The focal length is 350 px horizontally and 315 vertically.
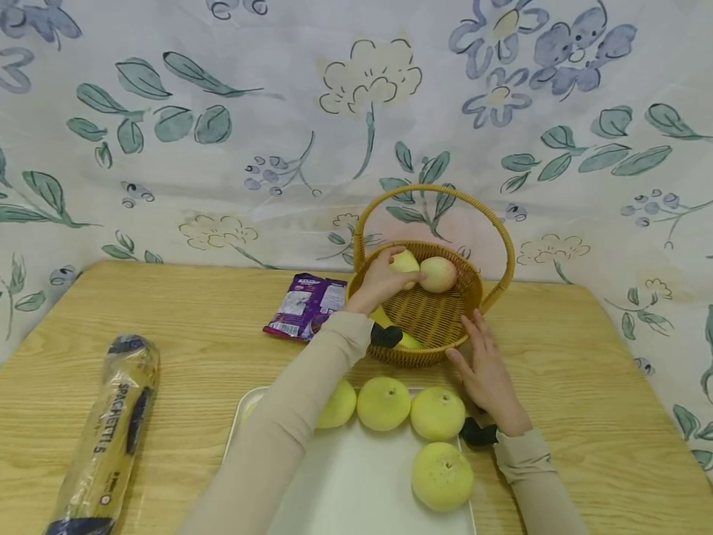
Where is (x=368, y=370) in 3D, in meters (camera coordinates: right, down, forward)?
(0.019, 0.181, 0.559)

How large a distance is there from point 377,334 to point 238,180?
0.33 meters

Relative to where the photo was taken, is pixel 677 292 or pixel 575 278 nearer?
pixel 677 292

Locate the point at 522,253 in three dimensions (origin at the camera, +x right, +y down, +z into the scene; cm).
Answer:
(32.4, -3.0, 66.3)

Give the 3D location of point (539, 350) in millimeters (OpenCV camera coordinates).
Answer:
(319, 161, 590)

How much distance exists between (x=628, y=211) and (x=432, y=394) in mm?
470

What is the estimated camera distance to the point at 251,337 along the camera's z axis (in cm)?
59.7

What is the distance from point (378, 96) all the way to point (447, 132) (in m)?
0.11

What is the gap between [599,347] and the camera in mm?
595

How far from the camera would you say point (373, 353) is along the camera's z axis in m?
0.57

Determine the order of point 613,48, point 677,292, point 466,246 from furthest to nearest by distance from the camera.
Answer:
point 466,246 → point 677,292 → point 613,48

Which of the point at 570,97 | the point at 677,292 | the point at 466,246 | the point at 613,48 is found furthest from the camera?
the point at 466,246

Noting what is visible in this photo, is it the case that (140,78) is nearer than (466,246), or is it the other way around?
(140,78)

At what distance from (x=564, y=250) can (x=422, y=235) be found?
0.27m

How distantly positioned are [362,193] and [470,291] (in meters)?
0.28

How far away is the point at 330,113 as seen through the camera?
1.561 ft

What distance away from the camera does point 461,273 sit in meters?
0.67

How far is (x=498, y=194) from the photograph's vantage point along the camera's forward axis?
1.896 ft

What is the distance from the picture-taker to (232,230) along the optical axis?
2.089 ft

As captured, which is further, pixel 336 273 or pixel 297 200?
pixel 336 273

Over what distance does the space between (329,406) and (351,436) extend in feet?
0.29

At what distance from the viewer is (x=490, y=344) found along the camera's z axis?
1.655 feet

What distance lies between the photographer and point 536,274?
0.70m
